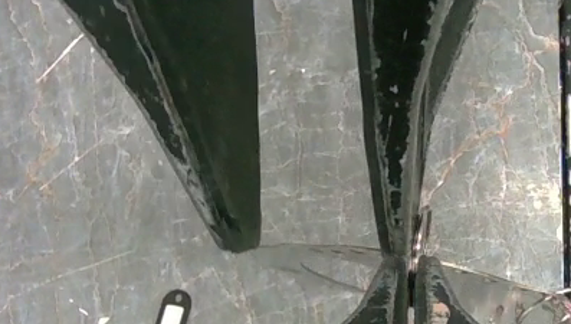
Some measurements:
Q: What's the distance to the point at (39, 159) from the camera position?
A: 20.9 inches
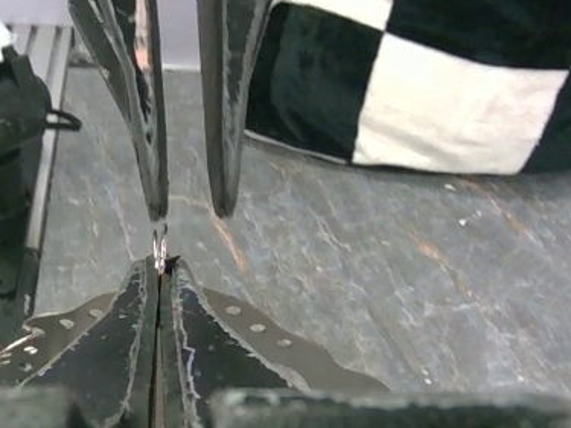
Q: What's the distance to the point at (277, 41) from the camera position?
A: 25.1 inches
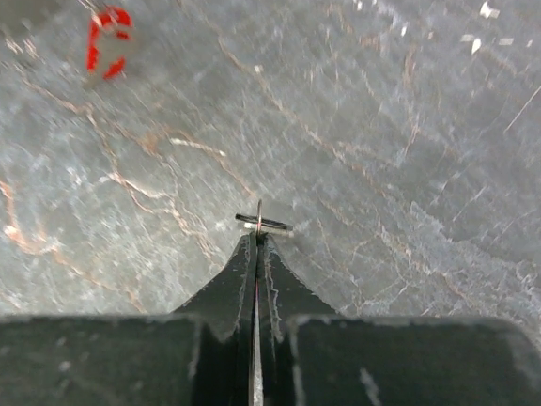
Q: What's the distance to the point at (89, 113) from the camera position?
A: 9.4 inches
